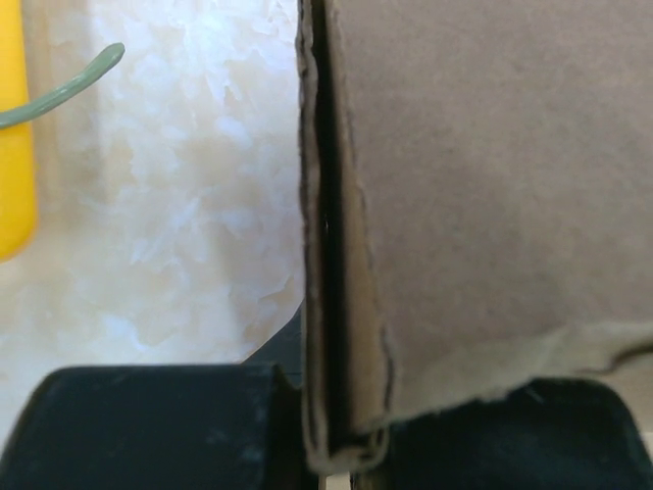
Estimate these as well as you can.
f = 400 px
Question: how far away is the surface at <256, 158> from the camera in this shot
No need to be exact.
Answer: About 10 inches

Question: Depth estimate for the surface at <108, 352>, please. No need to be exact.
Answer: About 8 inches

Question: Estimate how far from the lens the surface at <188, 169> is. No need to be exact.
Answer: About 9 inches

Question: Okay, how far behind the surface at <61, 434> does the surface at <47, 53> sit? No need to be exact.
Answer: About 7 inches

